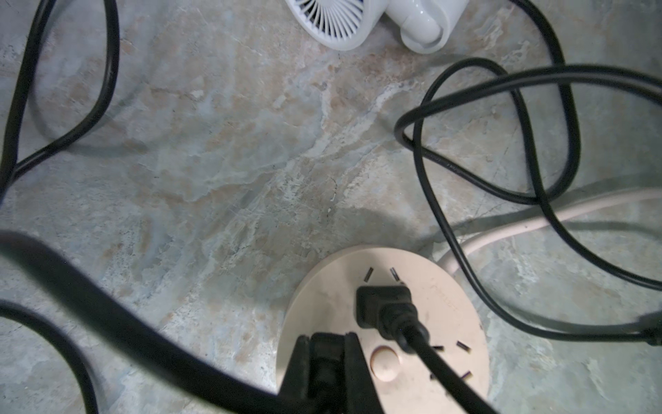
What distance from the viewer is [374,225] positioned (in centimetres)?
15.0

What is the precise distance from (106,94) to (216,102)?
67 mm

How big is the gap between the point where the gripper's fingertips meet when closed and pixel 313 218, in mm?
71

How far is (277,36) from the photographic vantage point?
6.27 inches

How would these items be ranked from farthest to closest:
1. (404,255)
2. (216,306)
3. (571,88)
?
(571,88) → (216,306) → (404,255)

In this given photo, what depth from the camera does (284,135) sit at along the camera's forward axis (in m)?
0.153

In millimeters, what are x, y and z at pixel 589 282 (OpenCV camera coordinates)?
(174, 44, 153)

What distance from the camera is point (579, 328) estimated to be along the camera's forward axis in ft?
0.493

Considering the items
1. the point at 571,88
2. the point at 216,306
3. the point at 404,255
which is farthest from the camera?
the point at 571,88

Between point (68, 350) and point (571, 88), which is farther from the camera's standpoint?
point (571, 88)

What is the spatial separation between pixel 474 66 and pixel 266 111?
144 mm

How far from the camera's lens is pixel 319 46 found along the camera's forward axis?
160 mm

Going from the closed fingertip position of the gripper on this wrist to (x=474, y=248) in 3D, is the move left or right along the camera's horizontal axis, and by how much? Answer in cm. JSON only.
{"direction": "right", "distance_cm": 9.0}

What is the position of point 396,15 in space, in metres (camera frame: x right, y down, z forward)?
(0.042, -0.109, 0.137)

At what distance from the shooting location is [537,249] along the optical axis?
0.154 m

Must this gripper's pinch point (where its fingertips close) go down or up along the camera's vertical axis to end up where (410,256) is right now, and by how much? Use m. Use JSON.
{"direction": "up", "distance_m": 0.028}

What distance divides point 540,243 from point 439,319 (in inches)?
3.83

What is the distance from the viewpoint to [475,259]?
15.1 centimetres

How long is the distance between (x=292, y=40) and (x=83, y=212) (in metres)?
0.169

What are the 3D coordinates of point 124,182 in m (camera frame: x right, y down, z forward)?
(-0.127, -0.017, 0.146)

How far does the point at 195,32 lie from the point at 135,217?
12.1 centimetres

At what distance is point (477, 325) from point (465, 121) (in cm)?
12.1

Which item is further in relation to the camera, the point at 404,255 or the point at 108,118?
the point at 108,118

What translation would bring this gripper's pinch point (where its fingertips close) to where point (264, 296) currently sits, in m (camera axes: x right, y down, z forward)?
(-0.038, -0.002, 0.048)

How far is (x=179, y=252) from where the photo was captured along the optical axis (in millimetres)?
143

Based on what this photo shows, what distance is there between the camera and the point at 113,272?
0.461ft

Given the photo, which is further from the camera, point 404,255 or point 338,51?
point 338,51
